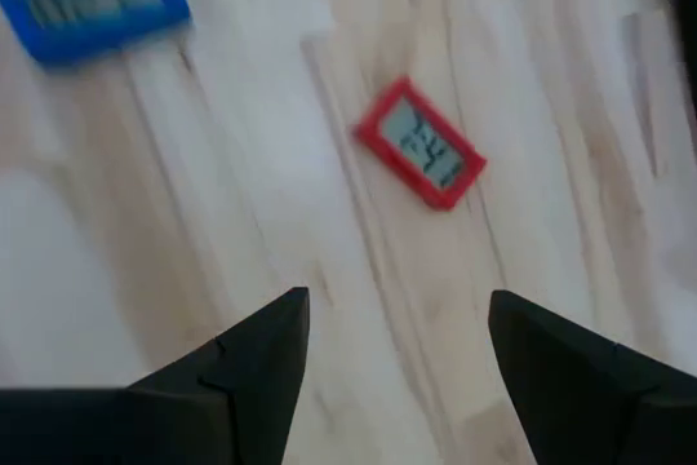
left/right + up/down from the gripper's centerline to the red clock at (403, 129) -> 1.0 cm right, 3.2 cm up.
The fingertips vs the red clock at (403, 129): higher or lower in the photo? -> Lower.
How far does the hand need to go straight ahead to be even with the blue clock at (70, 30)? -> 7.8 cm.
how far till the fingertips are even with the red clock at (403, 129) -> 11.5 cm.
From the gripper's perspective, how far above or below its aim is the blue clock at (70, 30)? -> 7.3 cm up.
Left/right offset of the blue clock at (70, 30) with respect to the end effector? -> 12.1 cm left.
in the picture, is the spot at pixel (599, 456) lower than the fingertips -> Yes.
